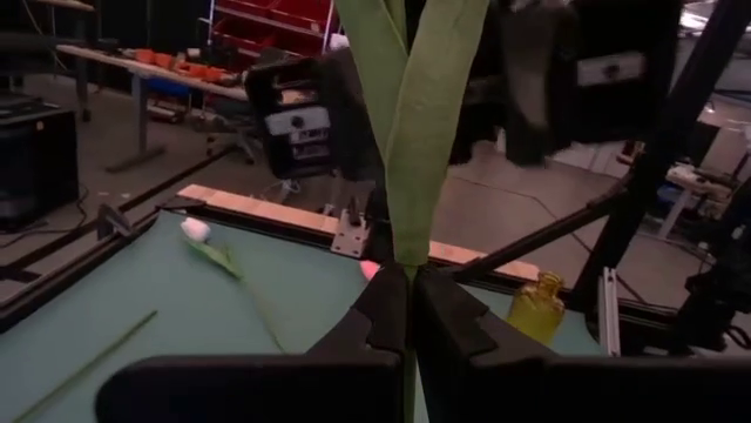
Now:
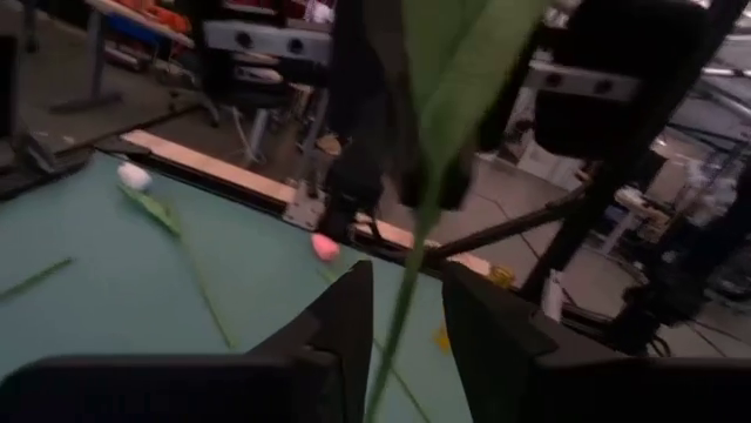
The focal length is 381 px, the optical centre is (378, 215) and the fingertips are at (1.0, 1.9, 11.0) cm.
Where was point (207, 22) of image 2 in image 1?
[270, 116]
